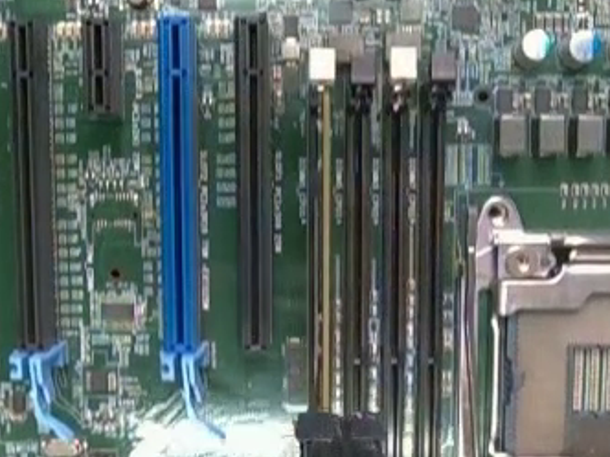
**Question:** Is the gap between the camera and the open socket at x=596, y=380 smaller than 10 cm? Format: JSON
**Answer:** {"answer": false}

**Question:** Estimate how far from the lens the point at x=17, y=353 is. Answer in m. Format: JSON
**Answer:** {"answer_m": 0.195}

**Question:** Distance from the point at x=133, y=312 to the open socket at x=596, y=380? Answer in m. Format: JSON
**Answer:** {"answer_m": 0.132}

